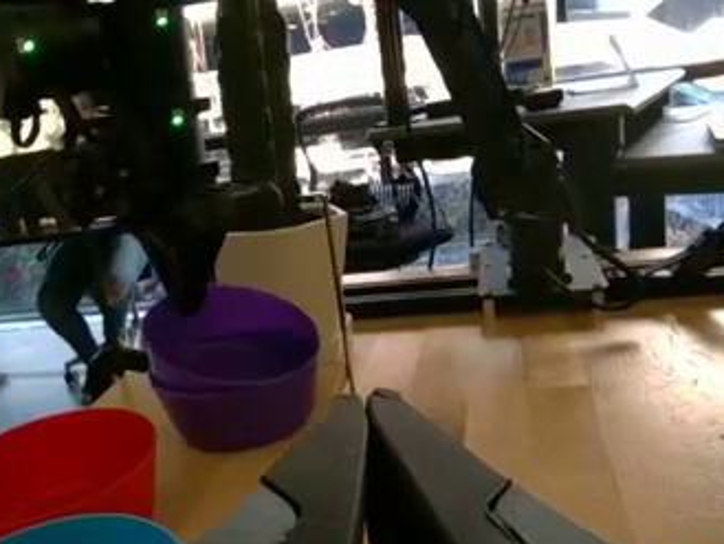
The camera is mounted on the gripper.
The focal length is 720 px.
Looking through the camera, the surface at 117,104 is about 0.43 m away.
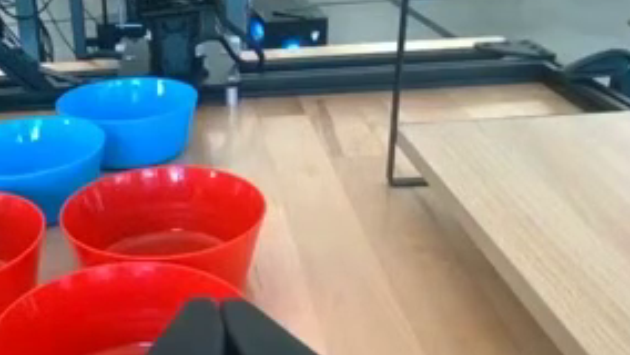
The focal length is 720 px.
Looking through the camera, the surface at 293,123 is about 0.64 m away.
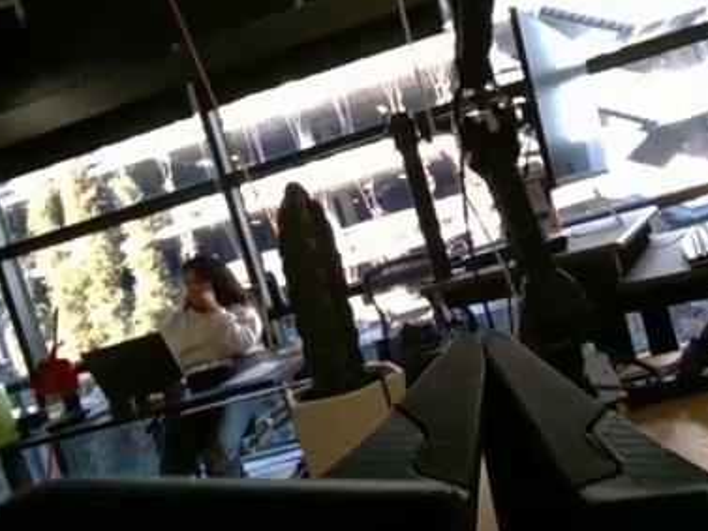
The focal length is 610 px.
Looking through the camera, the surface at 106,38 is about 3.31 m away.
